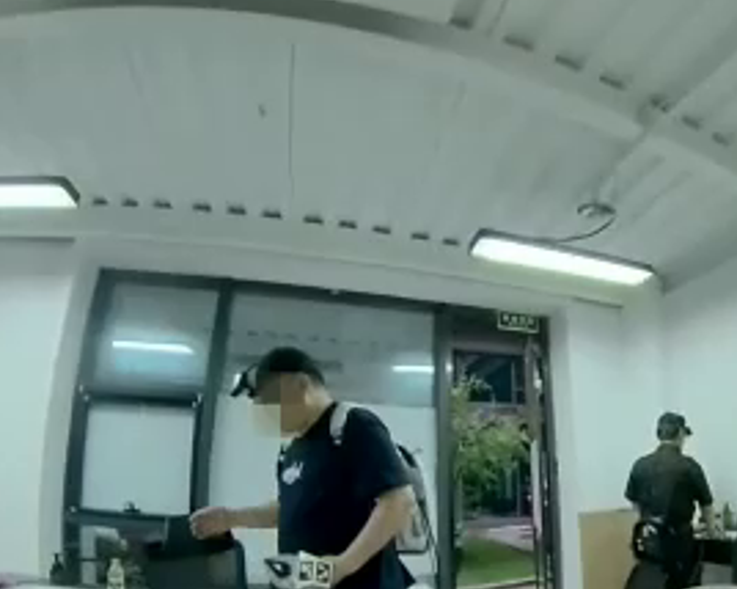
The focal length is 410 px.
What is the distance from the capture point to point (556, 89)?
5.405 feet

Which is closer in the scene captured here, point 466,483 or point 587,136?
point 587,136

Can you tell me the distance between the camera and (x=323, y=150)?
97.08 inches

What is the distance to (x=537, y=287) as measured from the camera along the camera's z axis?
3307 millimetres

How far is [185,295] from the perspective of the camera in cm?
322.7

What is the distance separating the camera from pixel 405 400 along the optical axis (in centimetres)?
316.0

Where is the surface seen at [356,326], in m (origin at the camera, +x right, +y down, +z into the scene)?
(-0.100, 0.243, 3.354)

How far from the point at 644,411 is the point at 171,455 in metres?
3.773

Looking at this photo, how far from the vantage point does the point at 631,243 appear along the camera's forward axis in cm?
298.1

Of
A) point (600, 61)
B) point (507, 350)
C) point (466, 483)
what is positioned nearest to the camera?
point (600, 61)

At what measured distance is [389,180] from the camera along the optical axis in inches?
104.47

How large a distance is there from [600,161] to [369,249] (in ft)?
5.496

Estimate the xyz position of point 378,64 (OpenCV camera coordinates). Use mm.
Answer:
(0, -1046, 1905)

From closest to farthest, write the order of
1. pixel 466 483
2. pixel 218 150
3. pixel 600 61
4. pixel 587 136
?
pixel 600 61 → pixel 587 136 → pixel 218 150 → pixel 466 483

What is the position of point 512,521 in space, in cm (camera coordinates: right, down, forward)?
(107.0, 178.8, 282.4)

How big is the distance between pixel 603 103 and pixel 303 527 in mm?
2084

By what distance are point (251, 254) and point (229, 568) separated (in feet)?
6.620

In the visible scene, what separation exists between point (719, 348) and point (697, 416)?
630mm

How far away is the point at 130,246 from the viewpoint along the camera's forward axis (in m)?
3.016

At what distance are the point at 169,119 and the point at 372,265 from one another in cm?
159.9

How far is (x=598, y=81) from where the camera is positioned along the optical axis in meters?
1.748

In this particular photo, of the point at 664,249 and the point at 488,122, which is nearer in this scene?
the point at 488,122

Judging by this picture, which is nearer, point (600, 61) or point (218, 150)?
point (600, 61)
